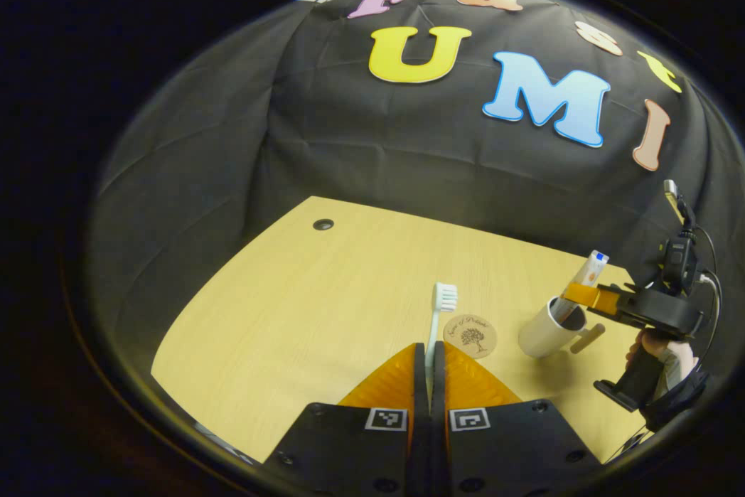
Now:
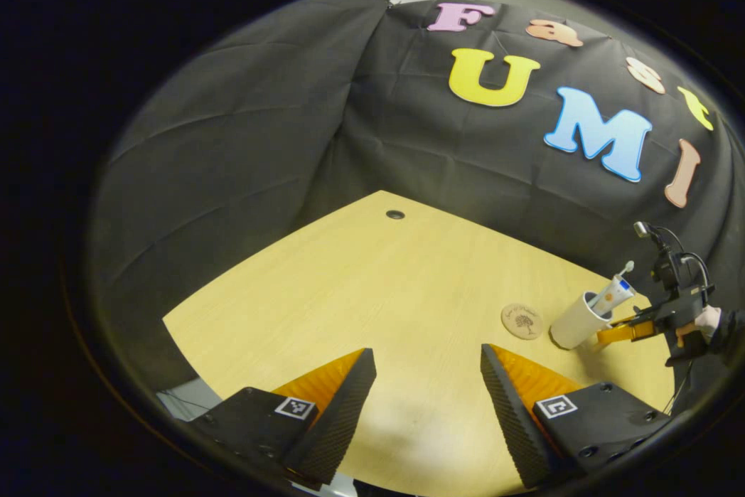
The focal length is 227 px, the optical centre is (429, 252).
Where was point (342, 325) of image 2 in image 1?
[274, 367]
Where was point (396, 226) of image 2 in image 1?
[323, 238]
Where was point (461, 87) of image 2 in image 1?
[383, 68]
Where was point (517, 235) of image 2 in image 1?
[467, 222]
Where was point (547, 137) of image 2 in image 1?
[486, 107]
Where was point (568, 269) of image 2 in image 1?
[530, 257]
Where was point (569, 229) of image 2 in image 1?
[526, 207]
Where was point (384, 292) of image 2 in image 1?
[309, 325]
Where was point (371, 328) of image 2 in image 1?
[300, 368]
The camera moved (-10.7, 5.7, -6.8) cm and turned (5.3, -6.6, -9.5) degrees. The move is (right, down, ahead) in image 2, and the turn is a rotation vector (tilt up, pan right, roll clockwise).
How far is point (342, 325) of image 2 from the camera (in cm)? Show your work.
Match in image 1: (274, 367)
Lens distortion: too large to triangulate
Depth ≈ 32.8 cm
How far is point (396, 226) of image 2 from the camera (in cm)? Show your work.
Match in image 1: (323, 238)
Lens distortion: too large to triangulate
Depth ≈ 65.1 cm
